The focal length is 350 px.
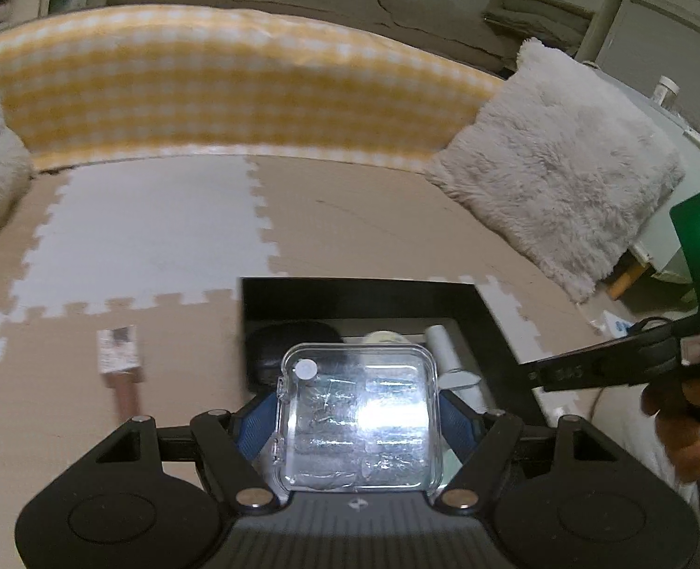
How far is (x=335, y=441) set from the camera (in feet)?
0.403

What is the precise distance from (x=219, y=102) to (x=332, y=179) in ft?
0.674

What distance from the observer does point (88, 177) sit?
37.3cm

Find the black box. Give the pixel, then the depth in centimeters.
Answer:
[358,289], 26.2 centimeters

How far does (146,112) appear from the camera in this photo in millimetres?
384

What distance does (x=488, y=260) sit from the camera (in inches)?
18.47

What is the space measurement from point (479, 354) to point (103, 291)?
34.2 cm

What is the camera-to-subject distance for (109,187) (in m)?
0.367

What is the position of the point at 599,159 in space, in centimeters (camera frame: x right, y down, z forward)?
(36.9, -19.8, 39.8)

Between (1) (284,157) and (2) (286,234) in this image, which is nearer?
(2) (286,234)

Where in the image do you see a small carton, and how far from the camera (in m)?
(117, 350), 0.205 m

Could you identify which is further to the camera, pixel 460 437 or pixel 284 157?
pixel 284 157

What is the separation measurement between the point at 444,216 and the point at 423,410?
1.433ft

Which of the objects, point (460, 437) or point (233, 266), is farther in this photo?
point (233, 266)

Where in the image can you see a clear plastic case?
(358, 417)

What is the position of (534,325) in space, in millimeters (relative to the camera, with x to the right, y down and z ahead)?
(233, 48, 394)

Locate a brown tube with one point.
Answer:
(126, 396)

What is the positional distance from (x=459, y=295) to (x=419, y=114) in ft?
1.222

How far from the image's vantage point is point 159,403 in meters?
0.211

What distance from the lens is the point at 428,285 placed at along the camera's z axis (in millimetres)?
279

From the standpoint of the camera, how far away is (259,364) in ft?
0.746
